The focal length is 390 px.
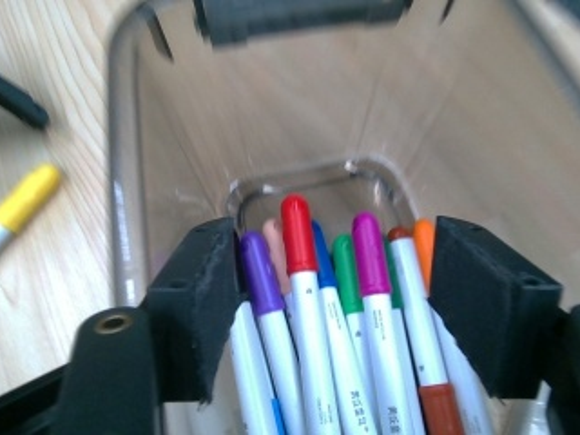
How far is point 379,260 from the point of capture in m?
0.212

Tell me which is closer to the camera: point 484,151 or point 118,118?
point 118,118

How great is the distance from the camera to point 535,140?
158mm

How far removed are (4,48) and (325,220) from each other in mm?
288

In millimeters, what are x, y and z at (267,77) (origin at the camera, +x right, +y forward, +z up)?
(-12, 203, 72)

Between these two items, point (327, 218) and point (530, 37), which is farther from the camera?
point (327, 218)

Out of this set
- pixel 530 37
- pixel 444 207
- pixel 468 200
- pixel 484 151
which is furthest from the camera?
pixel 444 207

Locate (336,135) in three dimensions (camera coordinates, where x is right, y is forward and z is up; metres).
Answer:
(0.030, 0.257, 0.054)

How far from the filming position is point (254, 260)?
21.5cm

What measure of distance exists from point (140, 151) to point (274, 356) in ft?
0.404

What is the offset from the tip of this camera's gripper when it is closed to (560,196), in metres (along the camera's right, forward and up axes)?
(0.095, 0.039, 0.017)

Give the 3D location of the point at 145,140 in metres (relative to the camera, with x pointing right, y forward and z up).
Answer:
(-0.048, 0.132, 0.026)

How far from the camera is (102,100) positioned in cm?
29.4

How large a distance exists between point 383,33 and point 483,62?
49mm

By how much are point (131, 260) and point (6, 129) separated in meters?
0.245

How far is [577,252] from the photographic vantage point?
0.490ft

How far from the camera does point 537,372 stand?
7.0 cm

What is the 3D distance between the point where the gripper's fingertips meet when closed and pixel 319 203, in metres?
0.149

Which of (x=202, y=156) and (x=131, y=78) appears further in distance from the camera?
(x=202, y=156)

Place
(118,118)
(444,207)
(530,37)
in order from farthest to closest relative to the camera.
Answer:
(444,207)
(530,37)
(118,118)

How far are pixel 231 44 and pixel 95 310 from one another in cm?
16.7

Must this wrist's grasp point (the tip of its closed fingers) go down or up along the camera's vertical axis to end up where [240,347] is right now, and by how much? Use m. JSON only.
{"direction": "down", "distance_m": 0.057}

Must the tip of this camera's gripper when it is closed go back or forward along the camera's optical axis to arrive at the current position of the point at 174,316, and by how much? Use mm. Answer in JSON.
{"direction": "back", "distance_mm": 45}

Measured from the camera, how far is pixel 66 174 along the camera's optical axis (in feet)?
0.879

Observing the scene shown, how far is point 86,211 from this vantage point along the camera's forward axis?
25.7 centimetres

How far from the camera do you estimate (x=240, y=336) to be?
20.1 cm

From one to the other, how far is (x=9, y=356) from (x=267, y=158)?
0.617 feet
